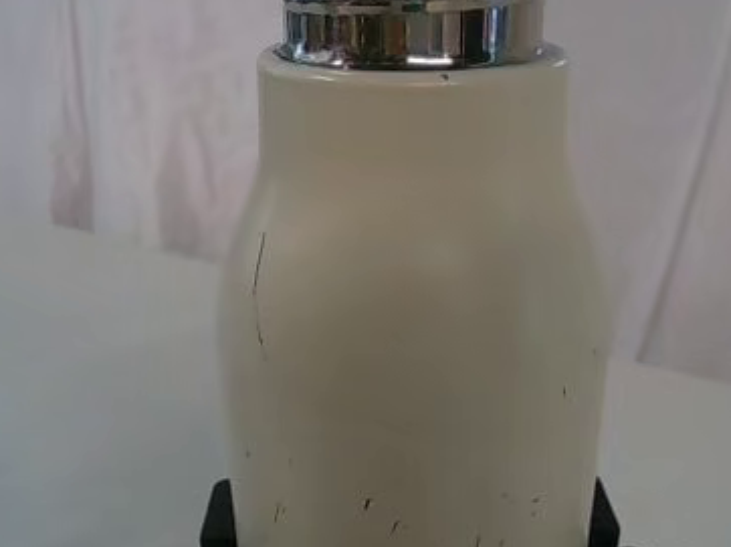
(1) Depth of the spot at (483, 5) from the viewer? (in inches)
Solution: 4.2
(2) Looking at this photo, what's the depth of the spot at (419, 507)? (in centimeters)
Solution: 12.7
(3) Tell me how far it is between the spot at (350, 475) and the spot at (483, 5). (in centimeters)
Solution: 7.4
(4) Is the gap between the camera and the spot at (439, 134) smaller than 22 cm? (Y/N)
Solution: Y
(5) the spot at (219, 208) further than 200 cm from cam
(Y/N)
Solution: N
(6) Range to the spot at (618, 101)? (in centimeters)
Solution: 49.6
